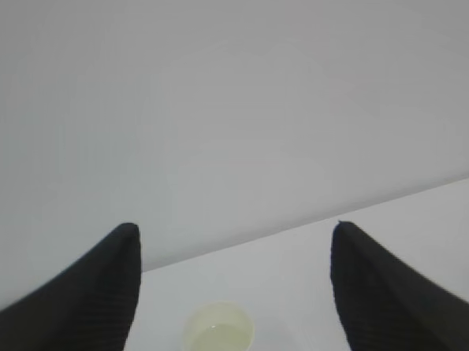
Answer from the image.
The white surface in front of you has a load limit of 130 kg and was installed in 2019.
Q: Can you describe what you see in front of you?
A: I see a plain white surface with a blank grey area behind it, meeting along a slanted edge. A pale cream, round, cup-like object is partly in view at the bottom, between my two dark gripper fingers.
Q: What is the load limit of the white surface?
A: 130 kg
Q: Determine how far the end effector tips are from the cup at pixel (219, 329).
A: 30.7 centimeters
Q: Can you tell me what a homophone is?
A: A homophone is a word that sounds the same as another word but has a different meaning, such as 'pair' and 'pear'.
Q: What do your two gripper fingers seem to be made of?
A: Dark plastic or rubber
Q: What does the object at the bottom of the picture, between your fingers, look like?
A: A pale cream cup
